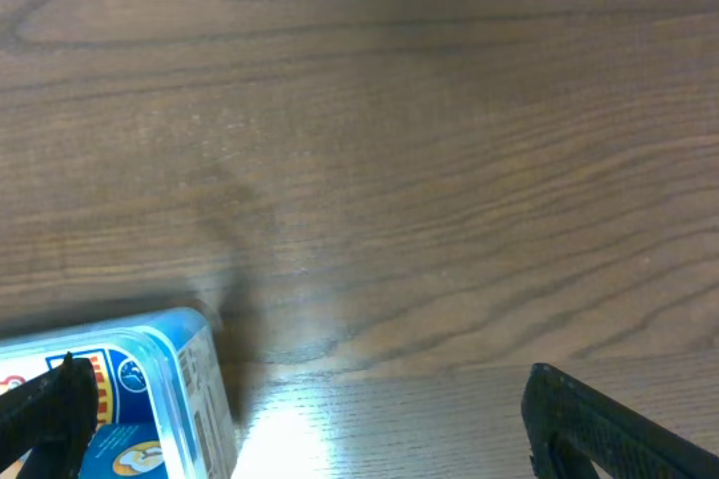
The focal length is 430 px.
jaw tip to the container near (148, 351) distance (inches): 5
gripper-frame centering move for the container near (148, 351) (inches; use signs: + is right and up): [-3, -2]
